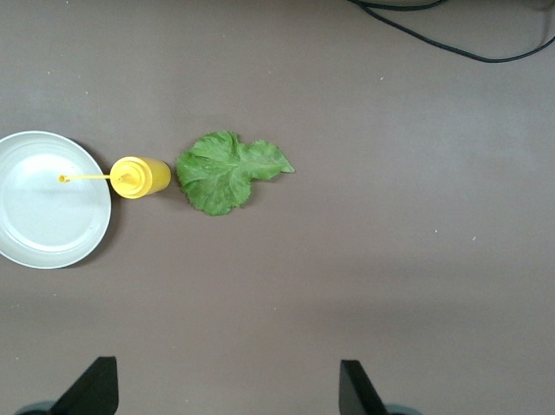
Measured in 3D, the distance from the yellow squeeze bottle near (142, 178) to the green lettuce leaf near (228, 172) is 162 mm.
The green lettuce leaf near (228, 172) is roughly 143 mm across.
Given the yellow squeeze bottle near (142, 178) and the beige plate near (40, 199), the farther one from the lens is the beige plate.
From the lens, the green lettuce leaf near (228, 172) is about 556 mm away.
